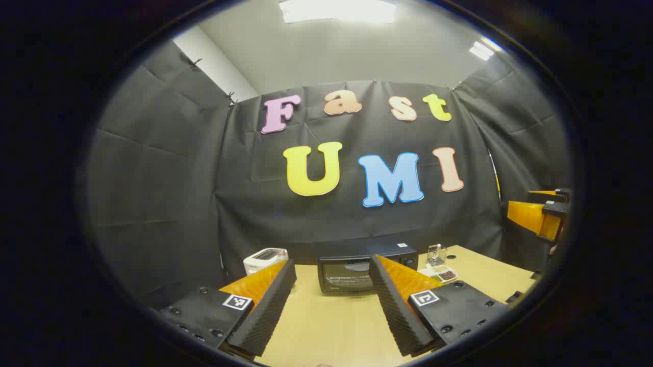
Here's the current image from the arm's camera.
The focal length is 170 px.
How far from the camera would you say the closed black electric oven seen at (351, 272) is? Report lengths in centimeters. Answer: 50.3
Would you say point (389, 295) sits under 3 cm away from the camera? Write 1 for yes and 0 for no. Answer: 0
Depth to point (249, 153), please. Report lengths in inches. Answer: 40.1
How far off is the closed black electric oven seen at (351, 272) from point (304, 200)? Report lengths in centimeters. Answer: 53.5
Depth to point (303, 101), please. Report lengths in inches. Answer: 43.9
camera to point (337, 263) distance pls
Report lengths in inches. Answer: 20.1
